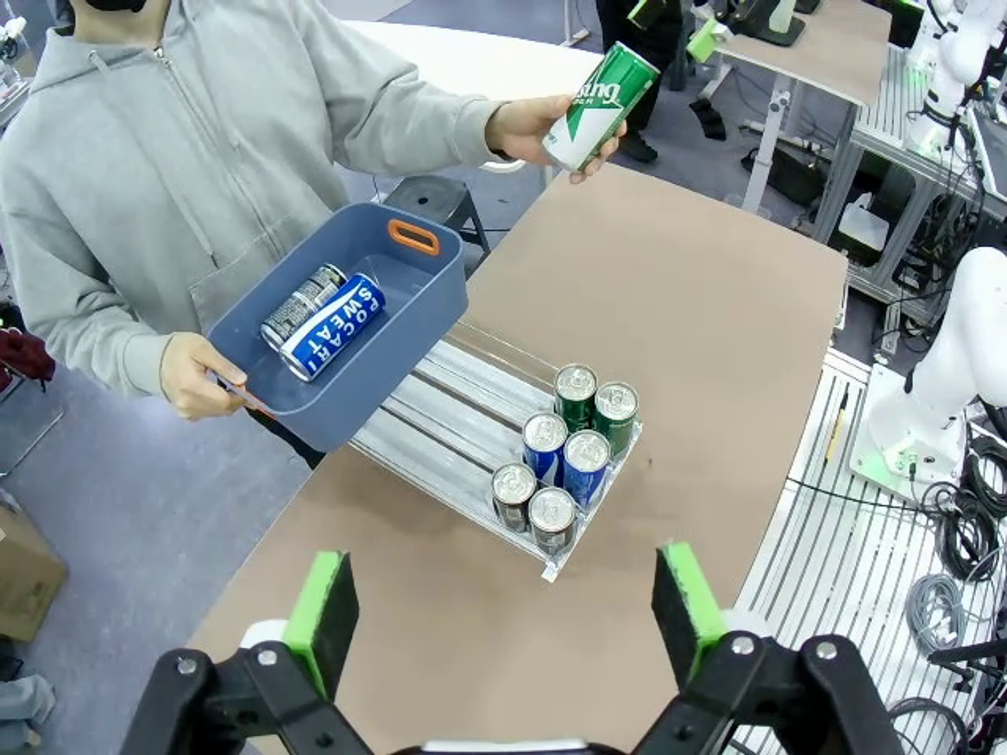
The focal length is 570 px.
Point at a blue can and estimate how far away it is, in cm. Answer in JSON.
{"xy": [332, 326], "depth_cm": 61.9}
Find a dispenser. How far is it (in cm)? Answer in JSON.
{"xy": [449, 395], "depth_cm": 83.7}
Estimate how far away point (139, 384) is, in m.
0.536
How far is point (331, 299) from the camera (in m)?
0.634
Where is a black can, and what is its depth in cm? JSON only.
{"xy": [302, 304], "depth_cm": 63.8}
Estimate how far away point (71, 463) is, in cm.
183.9
